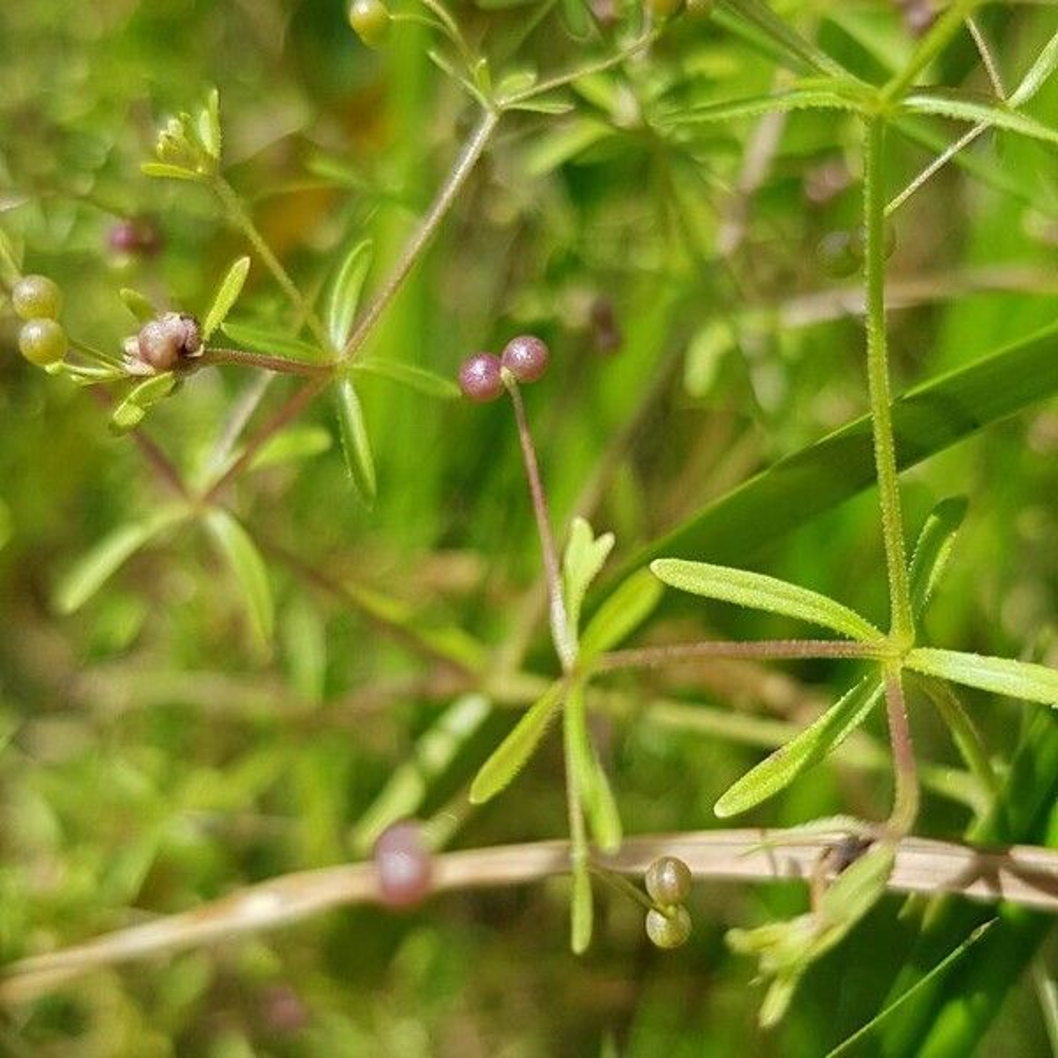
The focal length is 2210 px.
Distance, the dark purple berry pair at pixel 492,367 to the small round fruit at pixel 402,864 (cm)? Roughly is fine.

approx. 2 centimeters

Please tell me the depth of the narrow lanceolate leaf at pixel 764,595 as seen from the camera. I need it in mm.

approx. 77 millimeters

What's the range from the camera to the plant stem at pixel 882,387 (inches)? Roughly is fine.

approx. 3 inches

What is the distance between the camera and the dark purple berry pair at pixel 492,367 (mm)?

approx. 82 millimeters

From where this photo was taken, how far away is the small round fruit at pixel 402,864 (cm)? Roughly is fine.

approx. 9 centimeters

